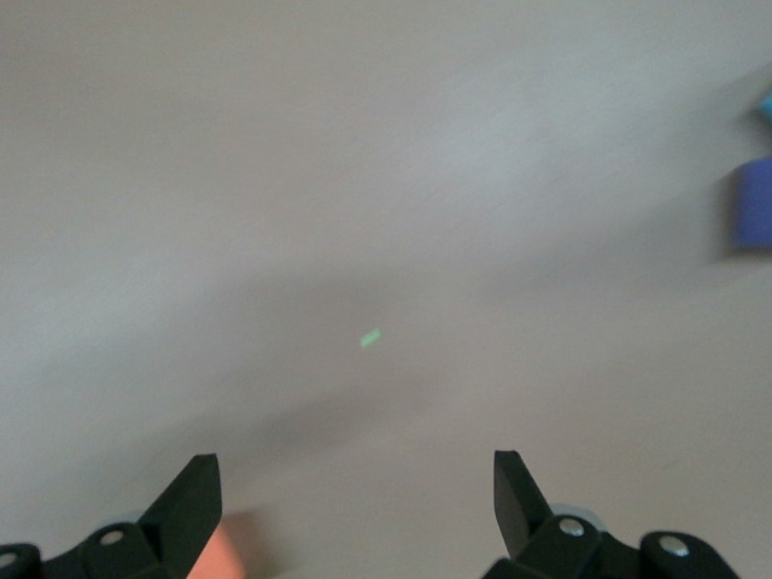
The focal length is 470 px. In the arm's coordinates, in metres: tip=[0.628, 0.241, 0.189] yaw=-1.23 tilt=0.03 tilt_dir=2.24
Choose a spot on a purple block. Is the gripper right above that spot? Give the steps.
Purple block: at (754, 204)
Going straight down, the gripper lands at: (378, 338)
Gap right in the image ≈ 0.269 m
Gap up in the image ≈ 0.098 m
Image right, in the arm's axes = (cos(yaw), sin(yaw)) = (cos(-1.23), sin(-1.23)) = (0.334, -0.942)
Image up, in the arm's axes = (-sin(yaw), cos(yaw)) = (0.942, 0.334)
Move = gap right * image right + gap up * image up = 0.269 * (0.334, -0.942) + 0.098 * (0.942, 0.334) = (0.182, -0.221) m
Goal = tip + move = (0.628, 0.241) + (0.182, -0.221) = (0.810, 0.020) m
Distance to move = sqrt(0.182^2 + (-0.221)^2) = 0.286 m
Lined up (within 0.02 m)? 0.286 >= 0.02, so no
